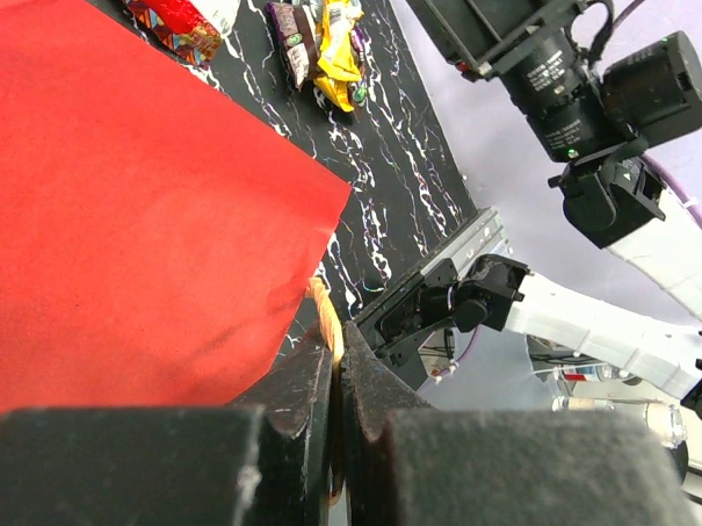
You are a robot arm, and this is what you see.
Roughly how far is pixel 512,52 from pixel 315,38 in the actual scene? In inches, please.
10.8 in
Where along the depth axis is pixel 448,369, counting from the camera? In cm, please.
67.1 cm
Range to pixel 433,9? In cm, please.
32.1 cm
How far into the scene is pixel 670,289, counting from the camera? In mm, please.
424 mm
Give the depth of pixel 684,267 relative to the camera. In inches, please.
16.0 in
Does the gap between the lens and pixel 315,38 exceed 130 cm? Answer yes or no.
no
